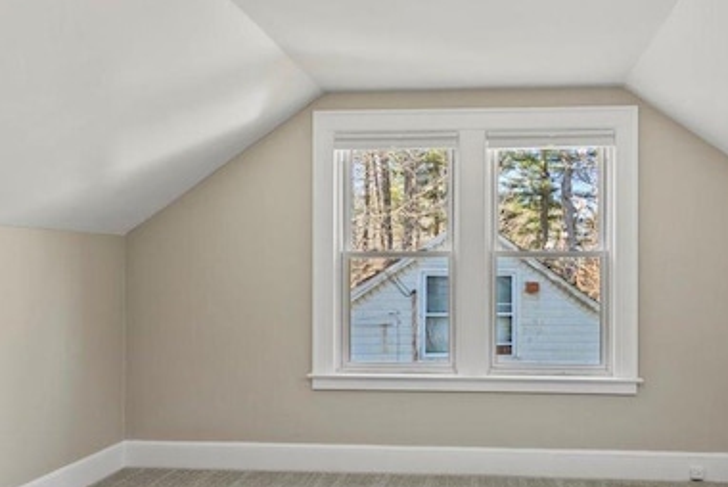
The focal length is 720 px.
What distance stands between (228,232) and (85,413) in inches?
46.2

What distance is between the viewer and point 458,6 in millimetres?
2669

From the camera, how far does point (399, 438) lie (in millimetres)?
3900

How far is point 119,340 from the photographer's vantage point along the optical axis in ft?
13.8

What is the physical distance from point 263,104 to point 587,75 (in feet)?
5.30

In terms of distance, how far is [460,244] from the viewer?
12.9 ft

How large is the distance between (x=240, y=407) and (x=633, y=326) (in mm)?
2187

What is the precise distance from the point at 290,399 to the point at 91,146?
172cm

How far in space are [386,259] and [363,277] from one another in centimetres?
16

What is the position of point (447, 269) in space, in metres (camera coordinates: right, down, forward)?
(0.47, 0.14, 3.99)

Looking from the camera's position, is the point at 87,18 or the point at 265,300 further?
the point at 265,300

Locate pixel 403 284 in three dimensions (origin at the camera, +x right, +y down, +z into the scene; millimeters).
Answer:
(225, 233, 4050)

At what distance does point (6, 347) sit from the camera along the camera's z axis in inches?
131

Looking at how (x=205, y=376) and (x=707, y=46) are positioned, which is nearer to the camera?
(x=707, y=46)

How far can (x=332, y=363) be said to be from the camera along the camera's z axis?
4.00m

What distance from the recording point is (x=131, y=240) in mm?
4253

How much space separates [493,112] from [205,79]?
1.53 m

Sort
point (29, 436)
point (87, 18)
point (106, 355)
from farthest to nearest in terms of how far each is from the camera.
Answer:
point (106, 355)
point (29, 436)
point (87, 18)

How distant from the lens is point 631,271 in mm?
3675

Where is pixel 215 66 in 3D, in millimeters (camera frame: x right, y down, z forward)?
(-584, -708, 3045)

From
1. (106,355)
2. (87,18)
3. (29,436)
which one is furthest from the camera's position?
(106,355)

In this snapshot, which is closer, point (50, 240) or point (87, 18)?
point (87, 18)

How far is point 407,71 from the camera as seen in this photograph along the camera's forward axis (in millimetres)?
3599
